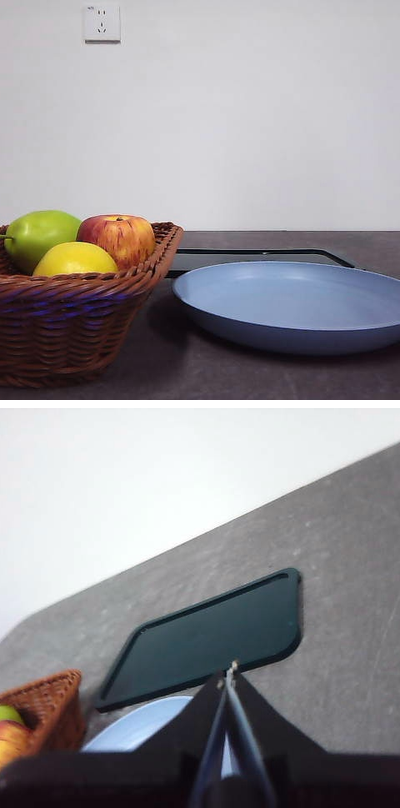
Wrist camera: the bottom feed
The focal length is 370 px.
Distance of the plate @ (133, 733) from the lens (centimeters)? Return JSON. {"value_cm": 35.4}
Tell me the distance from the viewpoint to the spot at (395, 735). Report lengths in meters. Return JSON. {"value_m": 0.232}
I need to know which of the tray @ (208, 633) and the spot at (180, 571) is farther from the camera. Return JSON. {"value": "spot at (180, 571)"}
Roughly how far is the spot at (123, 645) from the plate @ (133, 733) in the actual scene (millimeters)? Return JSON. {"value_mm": 213}
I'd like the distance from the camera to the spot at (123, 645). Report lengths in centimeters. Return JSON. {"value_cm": 55.2}
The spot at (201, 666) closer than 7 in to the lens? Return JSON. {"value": false}
